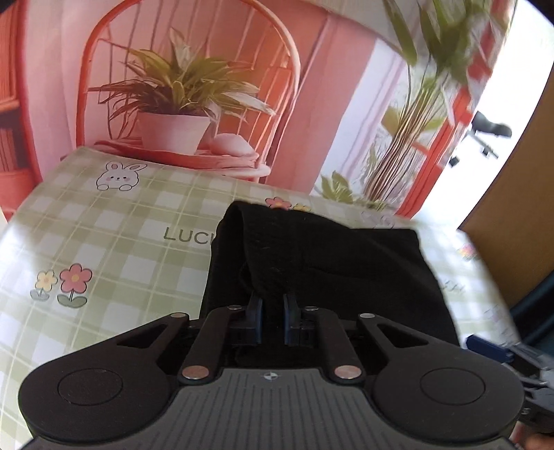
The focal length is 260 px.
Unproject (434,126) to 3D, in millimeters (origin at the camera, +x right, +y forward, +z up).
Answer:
(362, 450, 240)

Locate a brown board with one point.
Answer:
[512,194]

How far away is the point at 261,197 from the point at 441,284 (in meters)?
0.329

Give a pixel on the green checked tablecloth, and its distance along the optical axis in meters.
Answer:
[114,249], 0.249 meters

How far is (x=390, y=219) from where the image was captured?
44.6 centimetres

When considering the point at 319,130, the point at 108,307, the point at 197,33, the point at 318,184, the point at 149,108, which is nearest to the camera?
the point at 108,307

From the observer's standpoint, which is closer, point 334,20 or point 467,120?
point 334,20

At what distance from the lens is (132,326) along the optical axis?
0.663ft

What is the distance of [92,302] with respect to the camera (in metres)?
0.201

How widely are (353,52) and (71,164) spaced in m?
0.516

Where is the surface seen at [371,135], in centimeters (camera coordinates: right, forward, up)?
(20.8, 47.7, 20.7)

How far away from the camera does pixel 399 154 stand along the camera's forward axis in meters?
0.512

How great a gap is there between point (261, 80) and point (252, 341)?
41.3 cm

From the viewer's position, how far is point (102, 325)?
190 millimetres

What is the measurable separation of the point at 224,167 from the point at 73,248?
0.332m

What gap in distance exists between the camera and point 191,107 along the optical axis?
39.1 cm

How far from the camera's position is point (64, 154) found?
0.368 meters

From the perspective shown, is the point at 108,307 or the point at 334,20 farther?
the point at 334,20

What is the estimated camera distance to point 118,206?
0.292 meters
